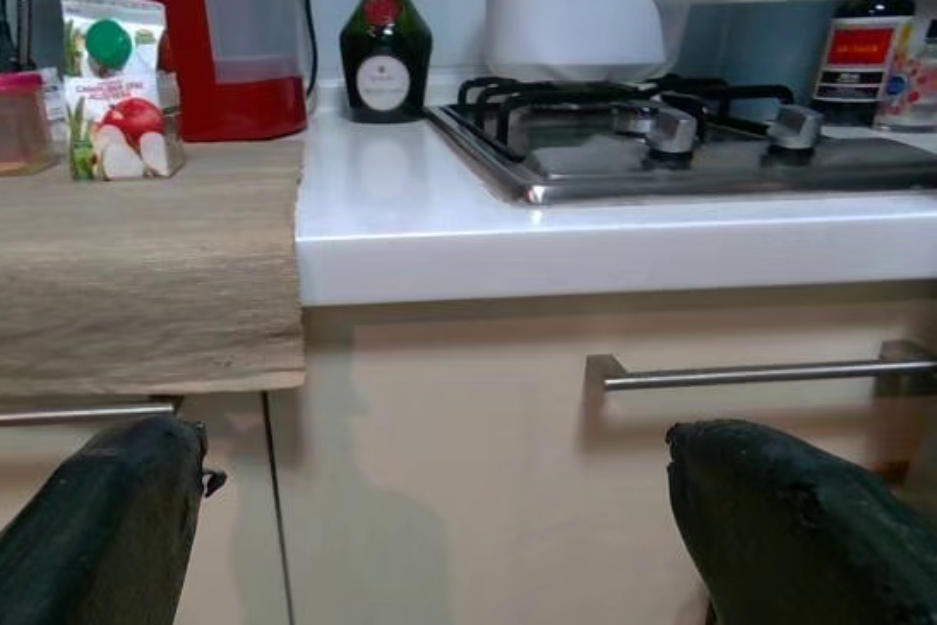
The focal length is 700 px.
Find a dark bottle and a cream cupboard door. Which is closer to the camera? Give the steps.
Dark bottle: pixel (384, 47), depth: about 69.1 cm
Cream cupboard door: pixel (526, 535), depth: about 43.5 cm
Compare the depths: 43.5 < 69.1
Answer: cream cupboard door
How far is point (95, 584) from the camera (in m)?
0.06
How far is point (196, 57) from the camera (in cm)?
57.9
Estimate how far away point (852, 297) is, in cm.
37.0
